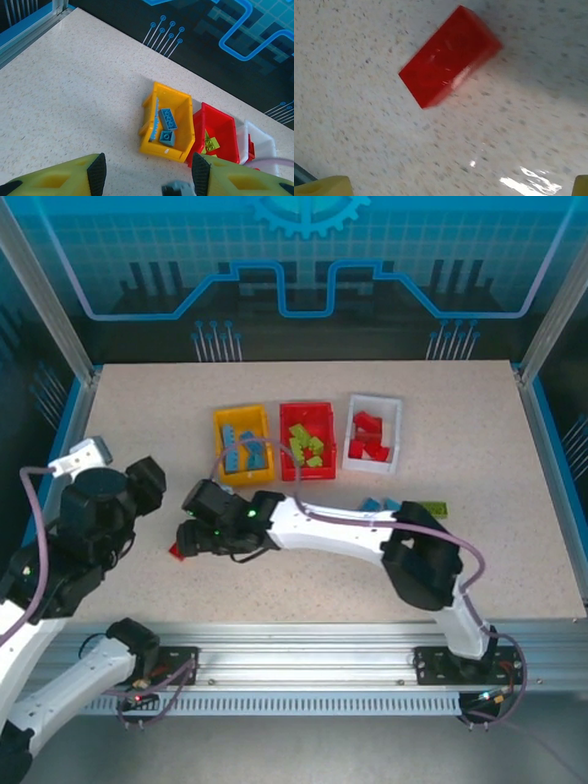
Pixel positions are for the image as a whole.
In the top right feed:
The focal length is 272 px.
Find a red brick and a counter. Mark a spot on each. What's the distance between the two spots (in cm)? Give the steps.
Red brick: pixel (449, 56), depth ≈ 16.5 cm
Counter: pixel (567, 3), depth ≈ 15.5 cm
Difference across the image ≈ 7.4 cm
Depth difference = 16.5 − 15.5 = 1.0 cm
Distance = √(difference across the image² + depth difference²) = √(7.4² + 1.0²) = 7.5 cm
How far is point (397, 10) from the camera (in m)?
0.21
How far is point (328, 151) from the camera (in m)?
0.26
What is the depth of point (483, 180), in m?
0.19
